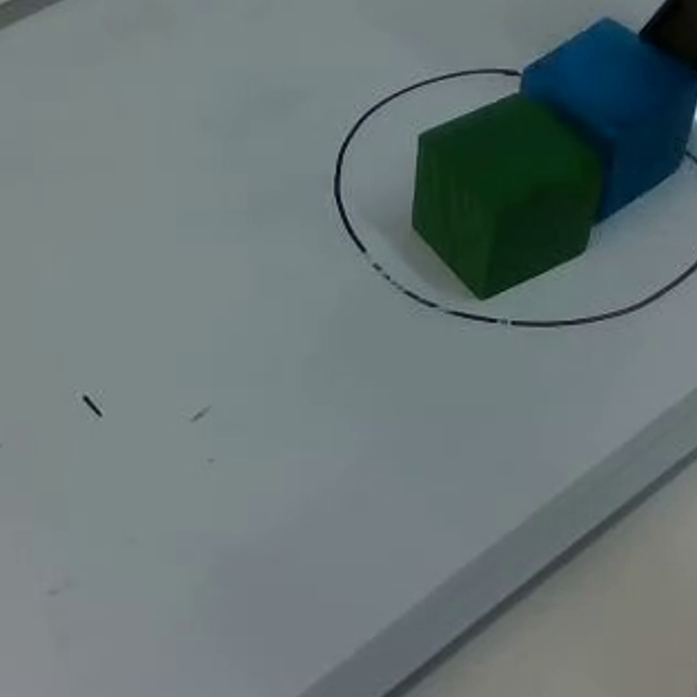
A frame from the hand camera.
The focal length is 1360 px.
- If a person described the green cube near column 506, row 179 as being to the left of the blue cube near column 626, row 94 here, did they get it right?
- yes
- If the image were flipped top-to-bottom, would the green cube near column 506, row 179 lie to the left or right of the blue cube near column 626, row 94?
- left
